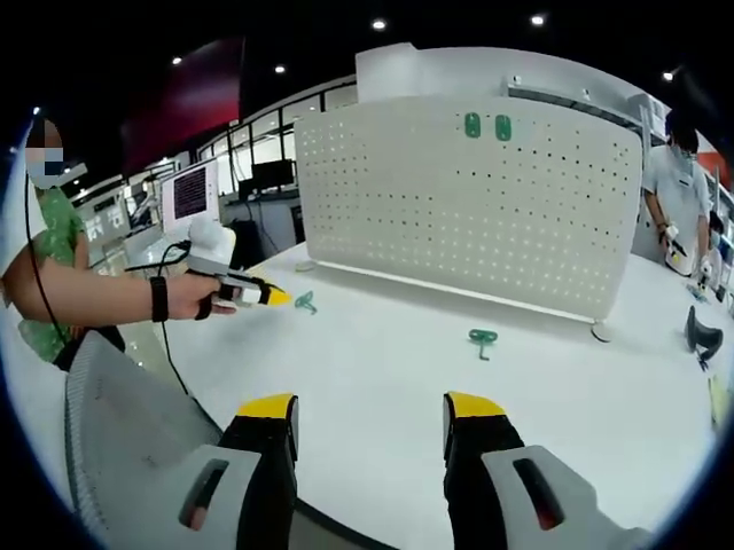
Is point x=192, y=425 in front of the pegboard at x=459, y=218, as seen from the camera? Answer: Yes
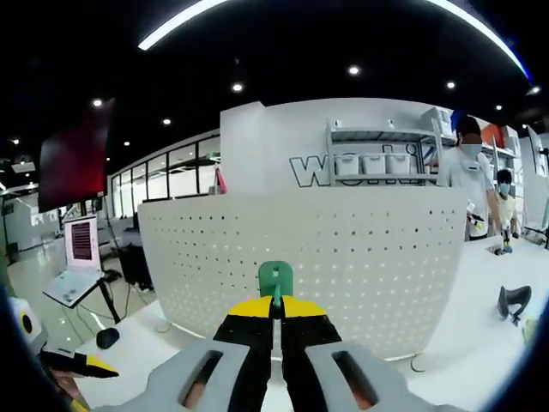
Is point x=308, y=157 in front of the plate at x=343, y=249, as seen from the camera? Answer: No
